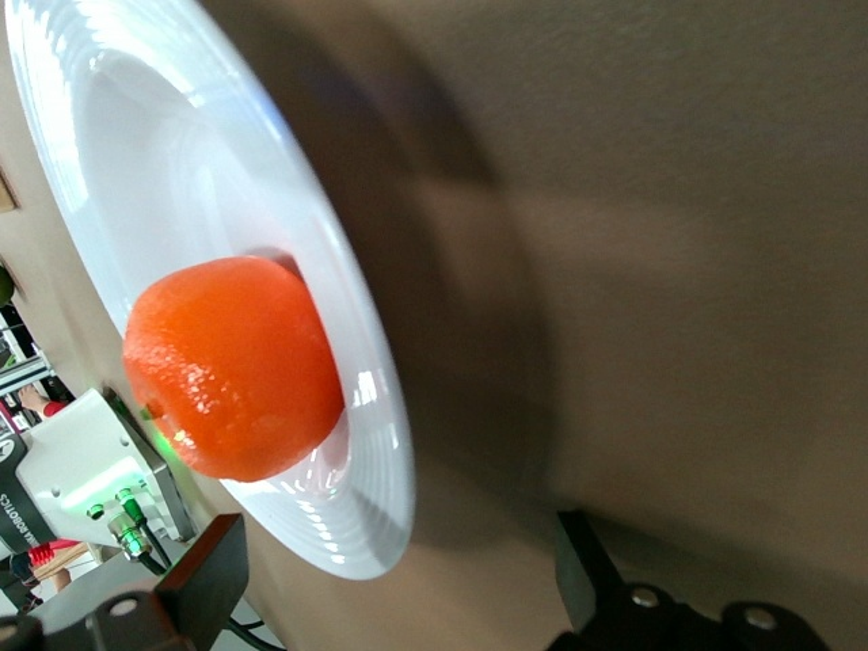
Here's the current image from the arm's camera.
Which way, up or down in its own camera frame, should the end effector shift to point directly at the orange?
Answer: up
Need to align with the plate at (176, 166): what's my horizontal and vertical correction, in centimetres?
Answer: left by 8.5, then up by 11.5
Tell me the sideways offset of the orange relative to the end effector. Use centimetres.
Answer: left by 4.8
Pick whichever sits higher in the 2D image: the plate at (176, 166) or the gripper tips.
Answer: the plate at (176, 166)
